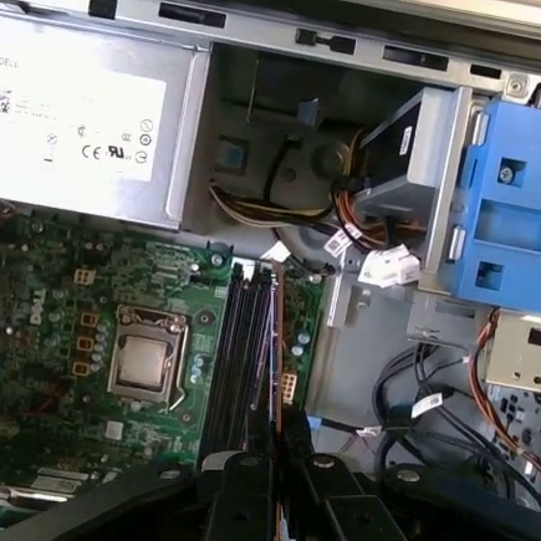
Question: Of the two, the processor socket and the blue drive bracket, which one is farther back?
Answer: The processor socket, it's more distant.

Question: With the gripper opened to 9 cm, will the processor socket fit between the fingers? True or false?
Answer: True

